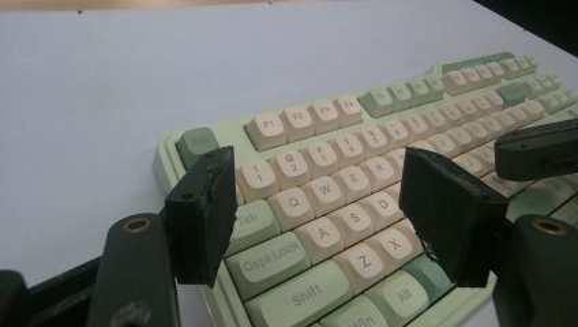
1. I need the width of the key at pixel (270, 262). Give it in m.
0.017m
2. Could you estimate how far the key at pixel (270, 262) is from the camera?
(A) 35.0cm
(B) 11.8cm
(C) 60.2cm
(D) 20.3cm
B
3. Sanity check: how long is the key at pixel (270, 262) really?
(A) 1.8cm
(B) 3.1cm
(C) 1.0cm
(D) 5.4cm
B
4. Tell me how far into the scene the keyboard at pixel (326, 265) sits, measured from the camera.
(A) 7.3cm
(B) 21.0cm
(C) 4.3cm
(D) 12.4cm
D
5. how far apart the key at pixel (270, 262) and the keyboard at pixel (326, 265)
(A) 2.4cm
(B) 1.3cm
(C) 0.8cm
A
